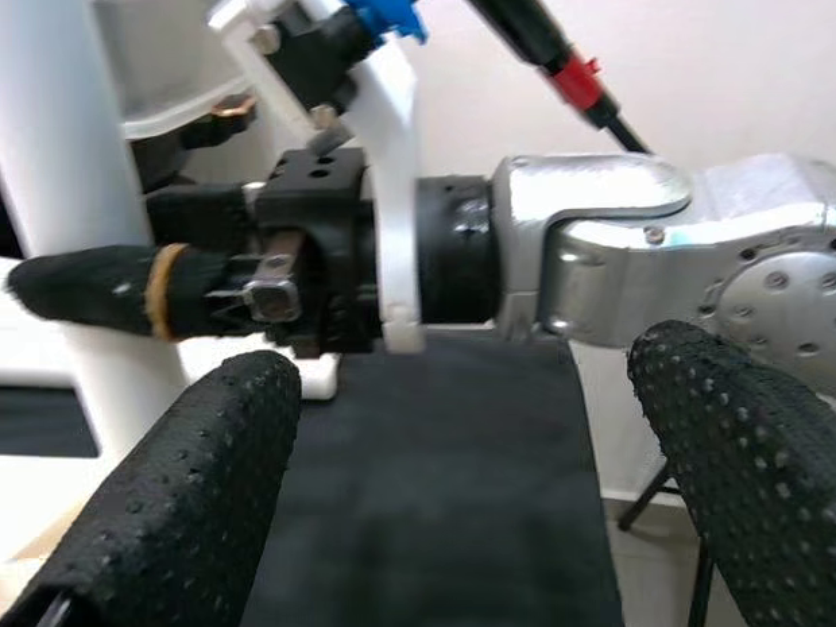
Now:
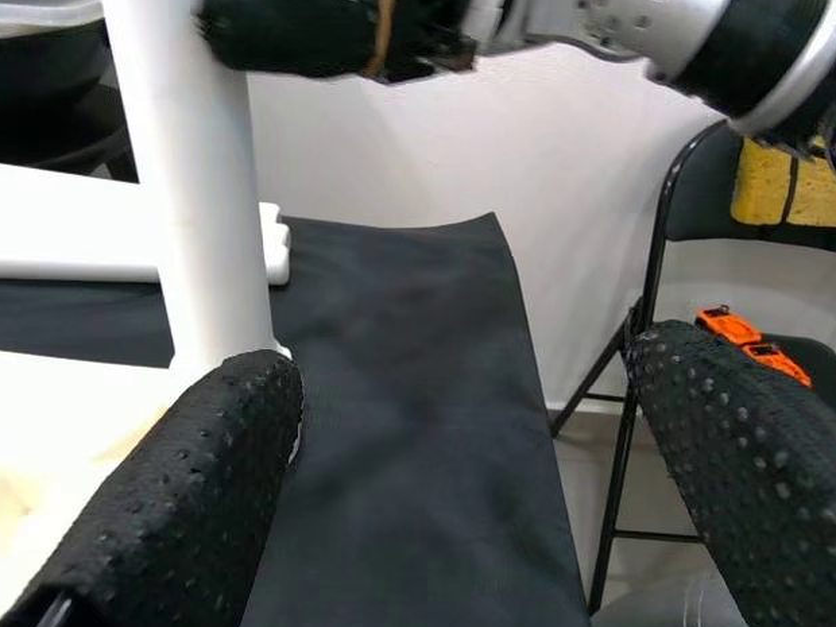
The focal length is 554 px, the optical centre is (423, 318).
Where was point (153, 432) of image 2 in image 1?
on the gripper
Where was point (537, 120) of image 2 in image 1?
hidden
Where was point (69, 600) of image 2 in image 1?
on the gripper
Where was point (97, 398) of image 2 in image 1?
hidden
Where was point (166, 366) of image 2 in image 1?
hidden
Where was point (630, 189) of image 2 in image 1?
hidden
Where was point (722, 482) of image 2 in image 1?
on the gripper
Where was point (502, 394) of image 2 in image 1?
[582, 535]
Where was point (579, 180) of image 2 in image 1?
hidden
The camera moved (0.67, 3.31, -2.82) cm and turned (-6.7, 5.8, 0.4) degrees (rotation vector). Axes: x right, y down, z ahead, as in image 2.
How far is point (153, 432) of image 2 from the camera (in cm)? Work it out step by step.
Same point in image 1: it moves with the camera, so can't triangulate
Depth ≈ 7.3 cm
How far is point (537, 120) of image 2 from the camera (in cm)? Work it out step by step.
Same point in image 1: hidden, so can't triangulate
Depth ≈ 84.7 cm
